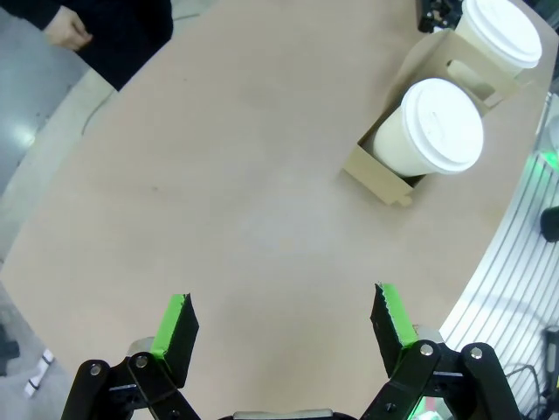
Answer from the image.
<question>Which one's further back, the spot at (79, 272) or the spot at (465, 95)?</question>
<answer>the spot at (79, 272)</answer>
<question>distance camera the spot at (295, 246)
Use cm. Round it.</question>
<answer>Somewhere near 41 cm.</answer>
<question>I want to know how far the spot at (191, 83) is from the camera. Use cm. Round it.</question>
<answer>It's 45 cm away.</answer>
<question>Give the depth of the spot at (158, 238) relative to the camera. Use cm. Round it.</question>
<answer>41 cm, roughly.</answer>
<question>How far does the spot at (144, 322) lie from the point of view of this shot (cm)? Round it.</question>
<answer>Approximately 39 cm.</answer>
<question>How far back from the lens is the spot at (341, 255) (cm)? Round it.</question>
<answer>41 cm, roughly.</answer>
